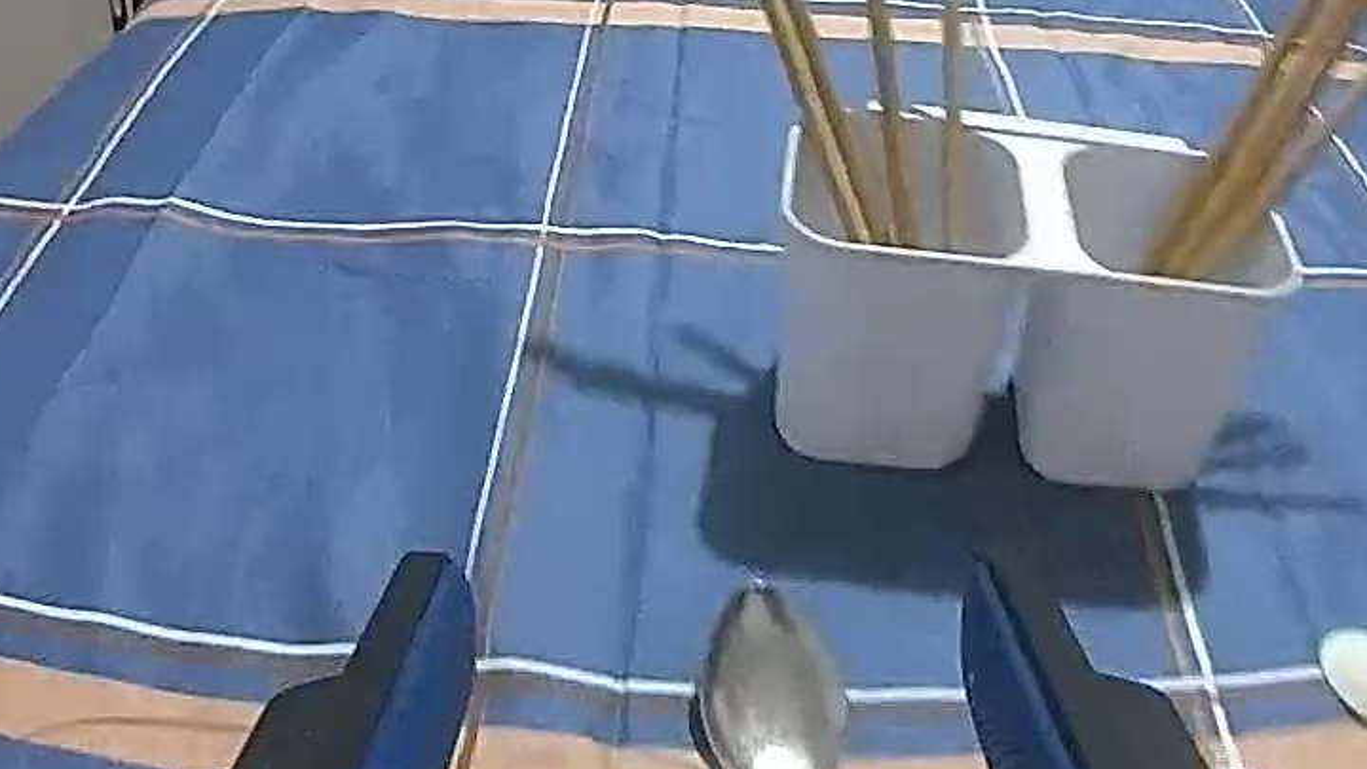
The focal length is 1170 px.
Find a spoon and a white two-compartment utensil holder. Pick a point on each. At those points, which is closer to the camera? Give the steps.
Spoon: pixel (766, 688), depth ≈ 29.0 cm
White two-compartment utensil holder: pixel (893, 337), depth ≈ 33.2 cm
Depths: 29.0 < 33.2
Closer: spoon
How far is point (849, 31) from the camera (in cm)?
61.7
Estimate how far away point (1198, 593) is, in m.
0.334
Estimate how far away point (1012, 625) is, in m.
0.098
